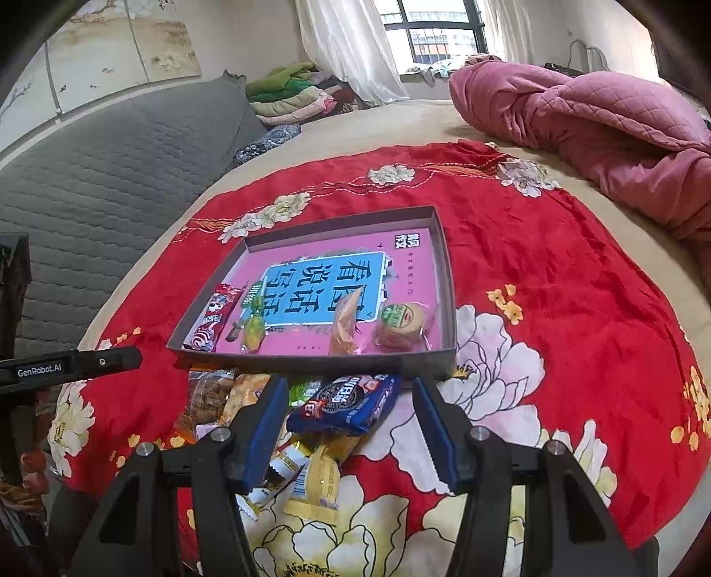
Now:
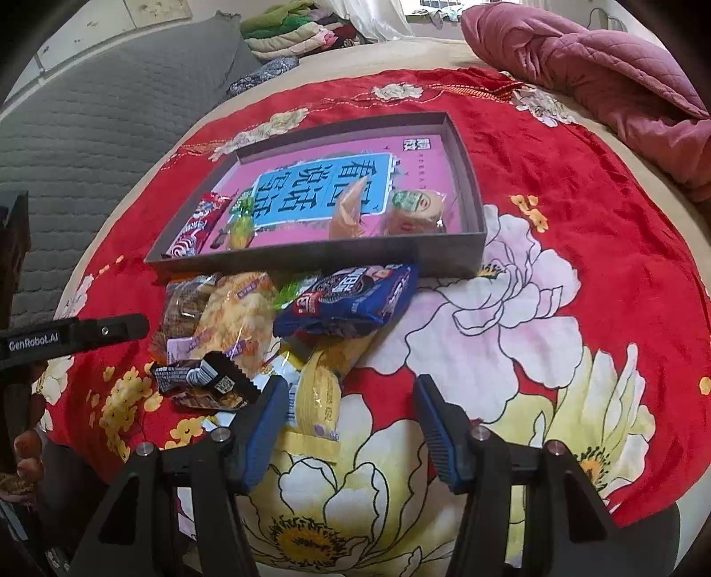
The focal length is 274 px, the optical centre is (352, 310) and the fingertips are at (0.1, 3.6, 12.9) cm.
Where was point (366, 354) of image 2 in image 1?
[360, 445]
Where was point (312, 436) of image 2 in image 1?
[317, 506]
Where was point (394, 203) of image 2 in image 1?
[383, 318]
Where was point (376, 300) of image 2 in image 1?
[364, 414]
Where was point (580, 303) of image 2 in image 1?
[543, 390]
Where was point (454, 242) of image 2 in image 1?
[431, 354]
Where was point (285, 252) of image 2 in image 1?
[293, 362]
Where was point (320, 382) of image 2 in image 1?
[324, 468]
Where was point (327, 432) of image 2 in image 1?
[329, 504]
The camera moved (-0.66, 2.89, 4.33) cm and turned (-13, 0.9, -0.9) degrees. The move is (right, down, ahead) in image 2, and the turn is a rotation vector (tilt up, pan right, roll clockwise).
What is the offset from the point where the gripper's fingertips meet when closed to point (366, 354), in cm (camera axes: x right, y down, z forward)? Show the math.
Match in image 1: (360, 445)
Lens distortion: too large to triangulate
Depth by eye ≈ 15.3 cm
Right of the camera = (x − centre x) × depth ÷ focal length = (366 − 352) × 15.3 ÷ 274 = 0.8 cm
Down from the camera = (y − centre y) × depth ÷ focal length = (354 − 310) × 15.3 ÷ 274 = 2.5 cm
From the fingertips = (right, down, depth) − fingertips = (0.8, 2.5, 15.3) − (0.1, 3.6, 12.9) = (0.7, -1.1, 2.4) cm
Would the fingertips close on that exact spot? no
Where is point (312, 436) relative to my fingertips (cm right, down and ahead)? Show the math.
Match in image 1: (317, 506)
Lens distortion: too large to triangulate
Depth by eye ≈ 12.1 cm
Right of the camera ≈ -2.0 cm
Down from the camera ≈ 6.1 cm
From the fingertips = (right, down, depth) − fingertips = (-2.0, 6.1, 12.1) − (0.1, 3.6, 12.9) = (-2.1, 2.5, -0.8) cm
Would the fingertips close on that exact spot? no
